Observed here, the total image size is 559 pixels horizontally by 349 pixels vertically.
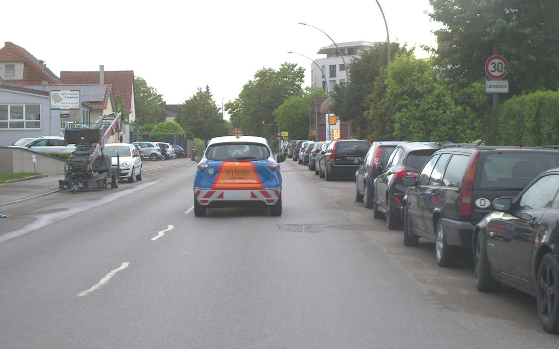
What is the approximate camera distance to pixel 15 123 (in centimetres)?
7691

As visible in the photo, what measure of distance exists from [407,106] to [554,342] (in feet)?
124

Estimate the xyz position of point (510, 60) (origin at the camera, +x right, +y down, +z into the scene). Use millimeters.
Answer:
(5727, -2805, 28442)

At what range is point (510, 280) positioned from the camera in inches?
427

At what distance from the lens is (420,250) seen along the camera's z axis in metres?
14.8

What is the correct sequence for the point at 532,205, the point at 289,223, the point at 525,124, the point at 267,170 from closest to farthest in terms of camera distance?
1. the point at 532,205
2. the point at 289,223
3. the point at 267,170
4. the point at 525,124

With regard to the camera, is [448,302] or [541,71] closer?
[448,302]

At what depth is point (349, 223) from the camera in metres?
19.3

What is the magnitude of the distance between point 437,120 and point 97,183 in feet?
49.3

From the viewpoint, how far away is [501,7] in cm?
2786

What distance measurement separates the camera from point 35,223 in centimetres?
2079

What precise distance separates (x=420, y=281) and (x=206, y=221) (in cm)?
872

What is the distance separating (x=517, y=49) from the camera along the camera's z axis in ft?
94.1

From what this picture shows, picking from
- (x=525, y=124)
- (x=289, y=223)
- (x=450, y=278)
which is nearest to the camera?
(x=450, y=278)

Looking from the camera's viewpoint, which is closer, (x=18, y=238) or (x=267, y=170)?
(x=18, y=238)

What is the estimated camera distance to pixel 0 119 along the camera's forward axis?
76.9 metres

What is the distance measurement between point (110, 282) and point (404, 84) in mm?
35301

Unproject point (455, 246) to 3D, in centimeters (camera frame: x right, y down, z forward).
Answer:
(202, 82, 1318)

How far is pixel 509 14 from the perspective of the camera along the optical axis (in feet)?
89.9

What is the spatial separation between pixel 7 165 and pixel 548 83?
2351 cm

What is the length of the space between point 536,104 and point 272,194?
21.6 ft

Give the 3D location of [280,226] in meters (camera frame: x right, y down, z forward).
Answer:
(0.02, 0.85, 18.77)
